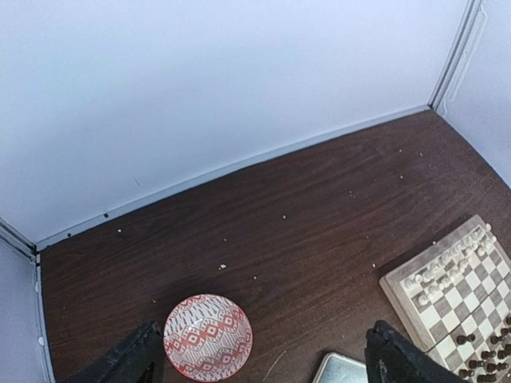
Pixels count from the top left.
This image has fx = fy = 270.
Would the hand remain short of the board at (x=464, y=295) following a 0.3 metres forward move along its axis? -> no
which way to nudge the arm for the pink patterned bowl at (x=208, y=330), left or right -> Hmm, left.
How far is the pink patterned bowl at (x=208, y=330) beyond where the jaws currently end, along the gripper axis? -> About 0.181 metres.
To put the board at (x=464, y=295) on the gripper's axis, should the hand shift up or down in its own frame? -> To aim directly at the board at (x=464, y=295), the end effector must shift, in its own frame, down.
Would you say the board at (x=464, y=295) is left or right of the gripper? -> Right, I think.
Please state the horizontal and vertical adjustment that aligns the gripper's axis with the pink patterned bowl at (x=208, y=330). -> Shift 0.081 metres to the left and 0.234 metres down.
